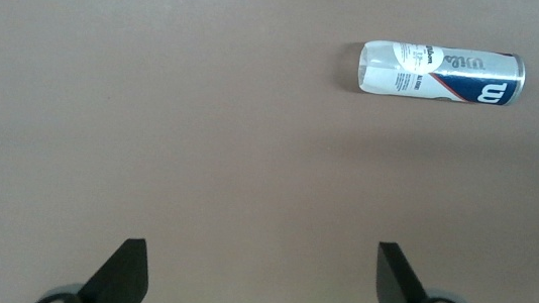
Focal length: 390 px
I'd like to know the width of the can seen at <393, 67>. Answer in cm.
Answer: 7.2 cm
If you measured the can seen at <393, 67> with a tape, what would you get along its longest side? Answer in cm.
Answer: 22.2 cm
What's the camera's distance to the can seen at <393, 67>? Answer in cm.
Answer: 52.6 cm
